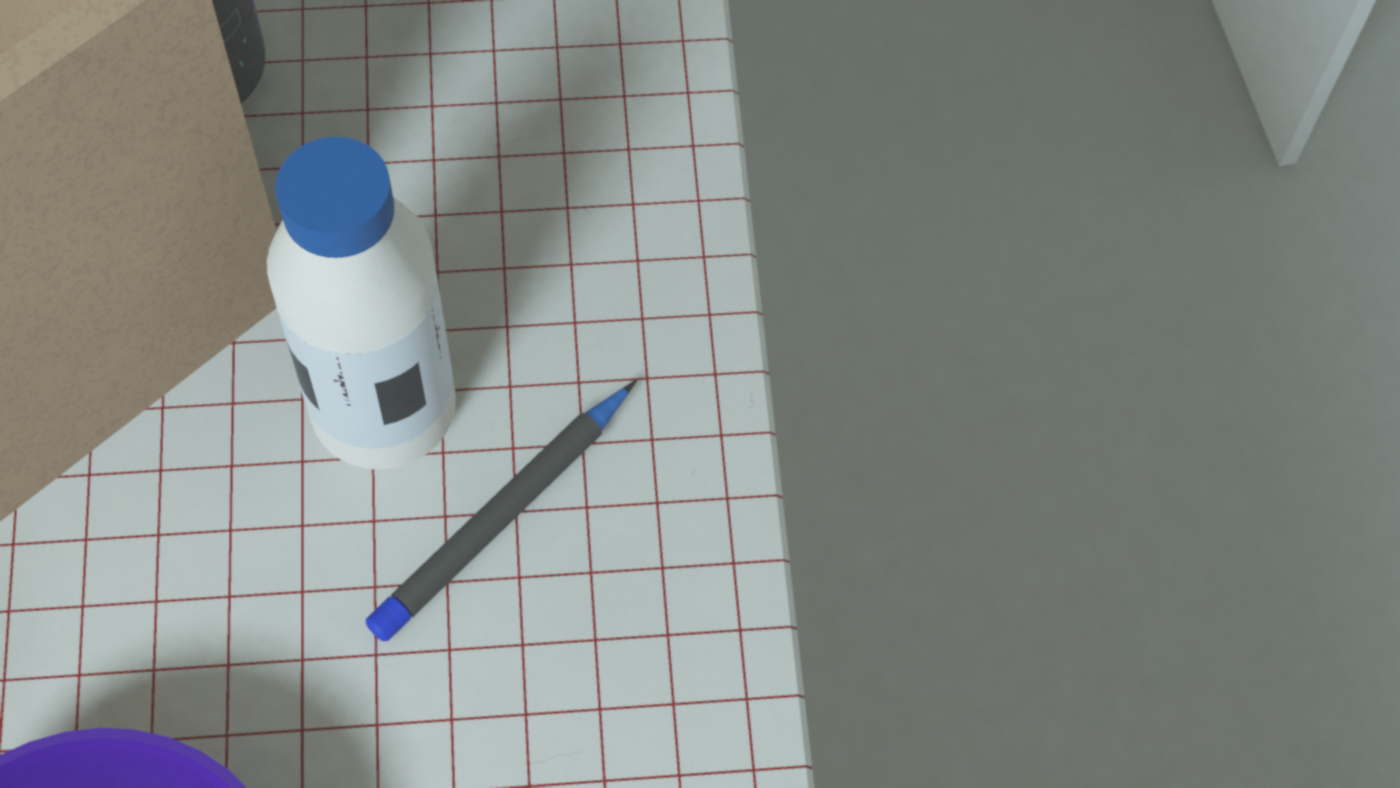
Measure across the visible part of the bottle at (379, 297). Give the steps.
Actual span ≈ 4.4 cm
Edges: (281, 322), (437, 283)
Span in the image = √((437 − 281)² + (322 − 283)²) = 161 px
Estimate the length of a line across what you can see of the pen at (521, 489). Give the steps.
Actual span ≈ 11.5 cm
Edges: (372, 633), (635, 380)
Span in the image = √((635 − 372)² + (633 − 380)²) = 365 px
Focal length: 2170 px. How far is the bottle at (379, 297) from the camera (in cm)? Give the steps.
Distance = focal length × actual span ÷ span in the image = 2170 × 4.4 ÷ 161 = 59.3 cm
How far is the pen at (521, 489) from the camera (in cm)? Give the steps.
Distance = focal length × actual span ÷ span in the image = 2170 × 11.5 ÷ 365 = 68.4 cm
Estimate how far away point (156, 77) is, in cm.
57.0
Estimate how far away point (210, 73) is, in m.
0.587
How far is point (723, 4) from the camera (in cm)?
76.0
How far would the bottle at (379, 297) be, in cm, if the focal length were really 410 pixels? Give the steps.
Distance = focal length × actual span ÷ span in the image = 410 × 4.4 ÷ 161 = 11.2 cm
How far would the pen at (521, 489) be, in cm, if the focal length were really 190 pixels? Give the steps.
Distance = focal length × actual span ÷ span in the image = 190 × 11.5 ÷ 365 = 6.0 cm
